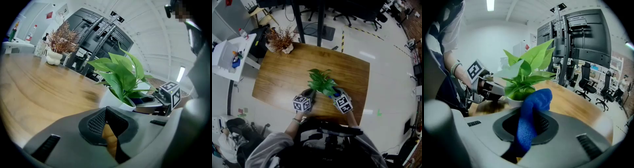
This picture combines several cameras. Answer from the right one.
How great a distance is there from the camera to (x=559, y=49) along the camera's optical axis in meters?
0.495

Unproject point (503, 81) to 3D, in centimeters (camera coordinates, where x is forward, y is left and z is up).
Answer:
(43.8, 24.1, 2.4)

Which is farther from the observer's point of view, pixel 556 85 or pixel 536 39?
pixel 536 39

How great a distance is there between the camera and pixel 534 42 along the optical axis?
173.4cm

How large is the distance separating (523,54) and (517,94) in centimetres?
159.6

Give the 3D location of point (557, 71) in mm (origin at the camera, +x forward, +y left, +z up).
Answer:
(1954, -1269, 559)

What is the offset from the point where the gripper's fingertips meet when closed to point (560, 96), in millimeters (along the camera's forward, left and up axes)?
(135, -179, -19)

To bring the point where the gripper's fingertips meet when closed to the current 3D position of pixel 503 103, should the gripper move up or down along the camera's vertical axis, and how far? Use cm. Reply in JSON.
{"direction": "down", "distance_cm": 3.6}

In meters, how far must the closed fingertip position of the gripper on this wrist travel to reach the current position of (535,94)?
0.037

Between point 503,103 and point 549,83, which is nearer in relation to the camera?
point 503,103

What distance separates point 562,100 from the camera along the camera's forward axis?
8.55 inches

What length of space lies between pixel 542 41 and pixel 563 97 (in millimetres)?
997

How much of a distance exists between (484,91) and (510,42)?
6.865 feet

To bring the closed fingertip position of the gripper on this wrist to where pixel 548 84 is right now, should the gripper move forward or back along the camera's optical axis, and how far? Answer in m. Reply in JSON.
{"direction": "forward", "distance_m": 0.270}

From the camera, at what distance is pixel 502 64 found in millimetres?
963

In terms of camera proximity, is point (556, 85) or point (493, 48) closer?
point (556, 85)

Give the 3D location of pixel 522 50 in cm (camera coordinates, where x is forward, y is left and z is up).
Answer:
(134.7, 19.8, 101.6)

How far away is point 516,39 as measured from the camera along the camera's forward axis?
1.486 meters

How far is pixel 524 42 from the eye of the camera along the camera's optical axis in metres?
1.265

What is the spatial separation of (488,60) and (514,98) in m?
2.083

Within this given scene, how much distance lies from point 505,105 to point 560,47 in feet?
2.597

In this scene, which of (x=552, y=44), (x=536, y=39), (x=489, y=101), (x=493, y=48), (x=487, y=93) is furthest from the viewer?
(x=536, y=39)

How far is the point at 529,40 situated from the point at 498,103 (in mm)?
2371

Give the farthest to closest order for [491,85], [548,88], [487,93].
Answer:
[548,88] > [487,93] > [491,85]

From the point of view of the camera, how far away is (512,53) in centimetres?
165.2

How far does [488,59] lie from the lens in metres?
1.373

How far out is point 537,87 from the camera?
0.334 m
